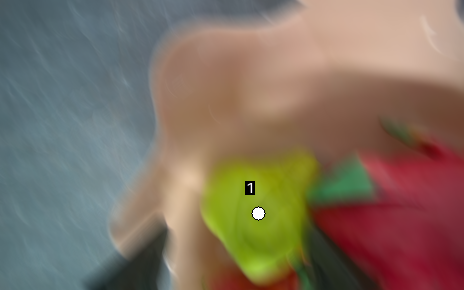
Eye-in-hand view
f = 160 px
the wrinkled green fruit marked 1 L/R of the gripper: Right
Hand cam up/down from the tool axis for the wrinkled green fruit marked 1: Up
